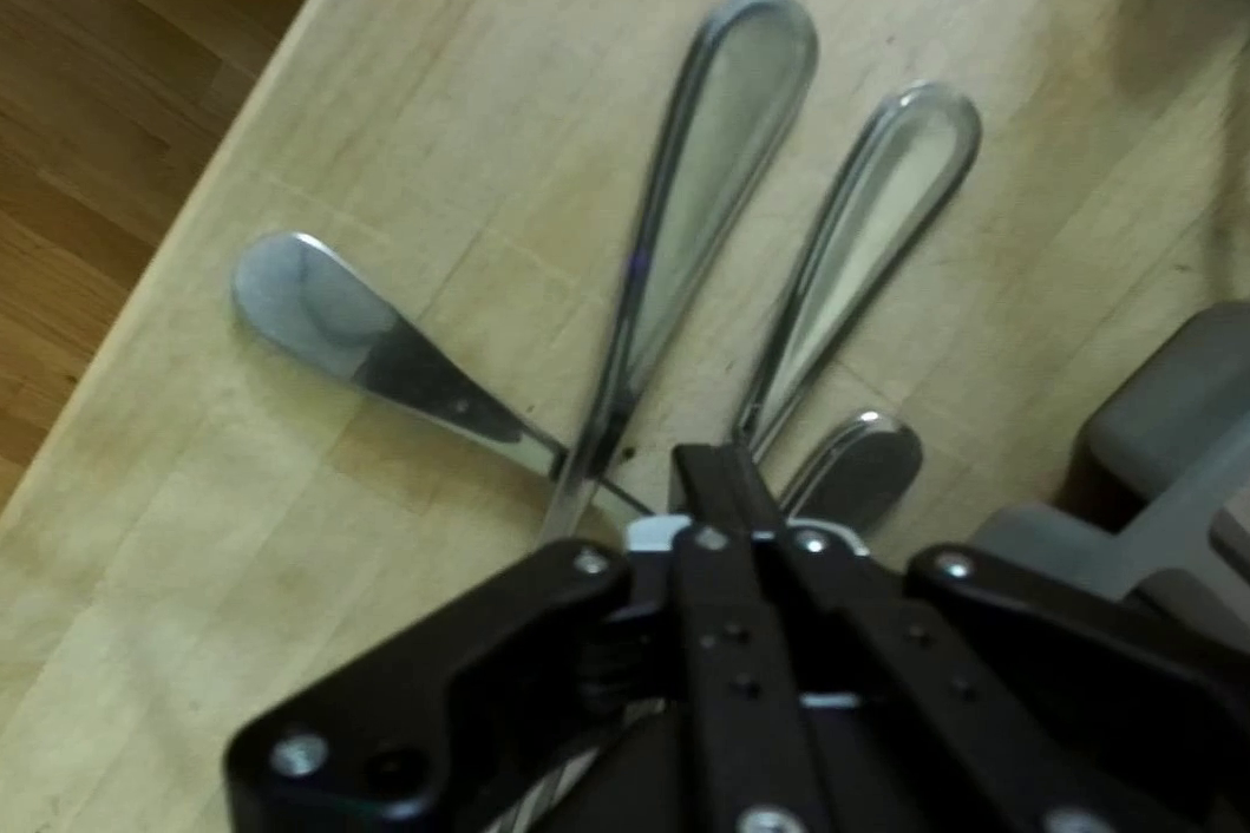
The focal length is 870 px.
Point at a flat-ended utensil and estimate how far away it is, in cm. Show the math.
Pixel: (303, 300)
Endpoints: (243, 253), (548, 477)
Apparent size = √((548 - 243)² + (477 - 253)²) = 378 px
Physical size ≈ 7.2 cm
Distance = focal length · physical size / apparent size = 870 · 7.2 / 378 = 16.6 cm
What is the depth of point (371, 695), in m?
0.09
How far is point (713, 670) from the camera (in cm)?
9.1
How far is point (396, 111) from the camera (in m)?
0.15
